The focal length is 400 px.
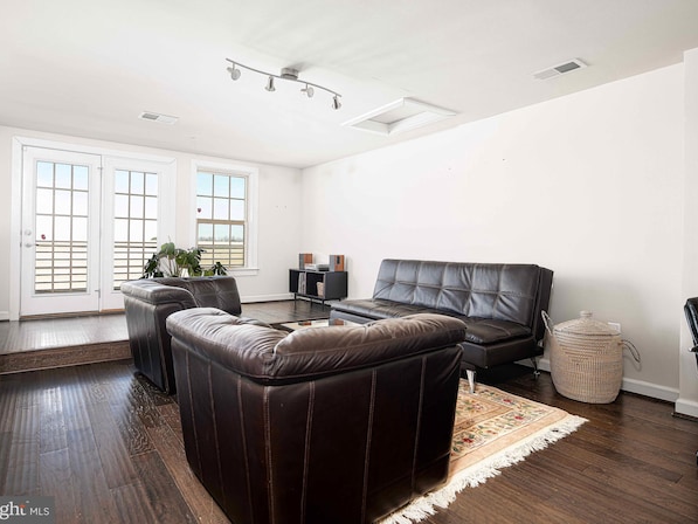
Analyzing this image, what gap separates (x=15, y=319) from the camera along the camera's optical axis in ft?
16.2

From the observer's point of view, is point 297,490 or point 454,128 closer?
point 297,490

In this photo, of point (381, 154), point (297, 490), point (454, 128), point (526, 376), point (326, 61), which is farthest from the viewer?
point (381, 154)

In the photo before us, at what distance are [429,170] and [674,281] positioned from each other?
268 centimetres

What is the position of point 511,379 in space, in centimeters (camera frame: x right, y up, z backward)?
(139, -100, -347)

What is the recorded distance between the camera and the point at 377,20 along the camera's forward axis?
2.47m

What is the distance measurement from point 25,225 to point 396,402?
5.59m

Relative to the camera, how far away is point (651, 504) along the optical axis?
1.77m

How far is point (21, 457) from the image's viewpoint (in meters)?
2.04

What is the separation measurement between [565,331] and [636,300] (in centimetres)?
66

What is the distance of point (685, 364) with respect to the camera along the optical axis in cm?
280

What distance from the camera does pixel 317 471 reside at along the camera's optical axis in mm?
1312

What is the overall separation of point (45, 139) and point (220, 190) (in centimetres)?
235

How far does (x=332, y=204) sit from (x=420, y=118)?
2.44 m

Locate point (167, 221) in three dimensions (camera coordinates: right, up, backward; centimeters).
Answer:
(-271, 60, -602)

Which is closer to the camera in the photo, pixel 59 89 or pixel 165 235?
pixel 59 89

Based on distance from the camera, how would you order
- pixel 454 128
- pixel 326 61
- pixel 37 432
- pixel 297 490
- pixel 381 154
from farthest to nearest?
pixel 381 154, pixel 454 128, pixel 326 61, pixel 37 432, pixel 297 490

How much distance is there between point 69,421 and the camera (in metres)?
2.50

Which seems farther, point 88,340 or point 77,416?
point 88,340

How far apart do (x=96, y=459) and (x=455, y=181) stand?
405 cm

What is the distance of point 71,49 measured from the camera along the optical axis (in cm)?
286

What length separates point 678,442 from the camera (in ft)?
7.77

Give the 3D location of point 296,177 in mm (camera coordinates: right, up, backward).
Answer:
(-950, 1528, -7293)
